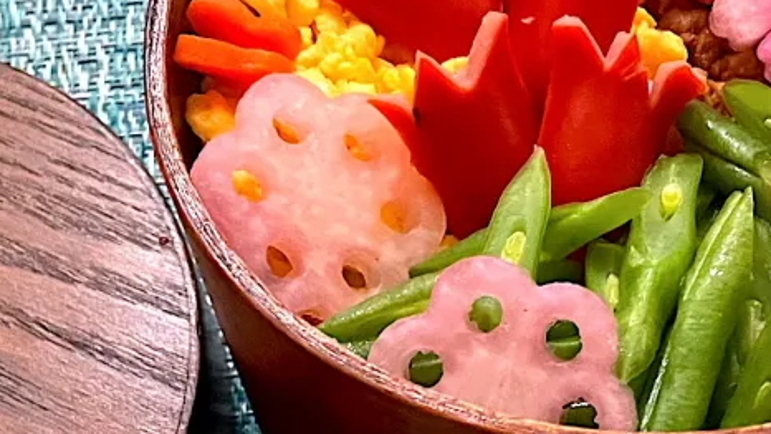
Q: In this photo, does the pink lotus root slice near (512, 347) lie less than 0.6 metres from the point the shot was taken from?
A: yes
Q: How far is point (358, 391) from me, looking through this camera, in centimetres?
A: I'd say 34.0 centimetres.
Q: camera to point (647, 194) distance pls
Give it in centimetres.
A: 36.8 centimetres, roughly.
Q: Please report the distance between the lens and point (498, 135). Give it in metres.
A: Point (498, 135) sits about 0.365 metres away.
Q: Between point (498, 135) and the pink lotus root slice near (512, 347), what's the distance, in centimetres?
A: The distance is about 3.6 centimetres.
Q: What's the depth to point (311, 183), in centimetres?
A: Depth: 36.0 centimetres.
